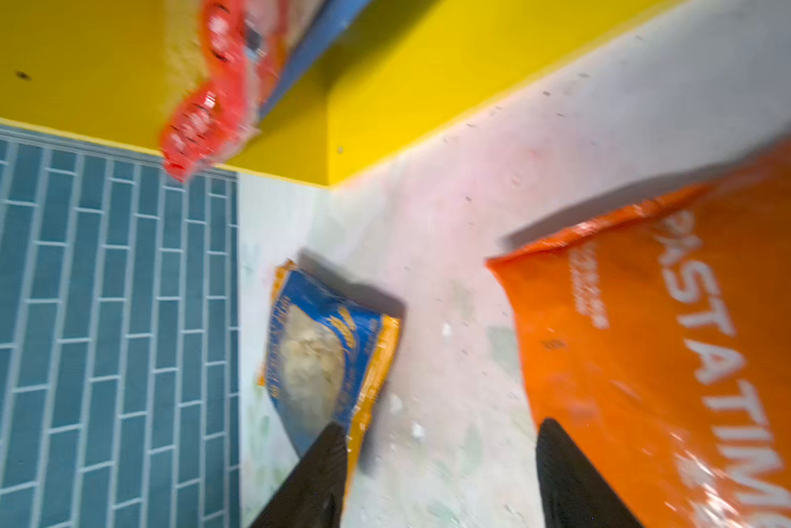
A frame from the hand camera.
How far must the arm move sideways so the gripper is aligned with the orange PASTATIME bag located at (763, 344), in centimetres?
Answer: right 12.2
How far forward must the end effector still travel before its fingertips draw even with the orange PASTATIME bag located at (763, 344), in centimetres? Just the number.
Answer: 3.5
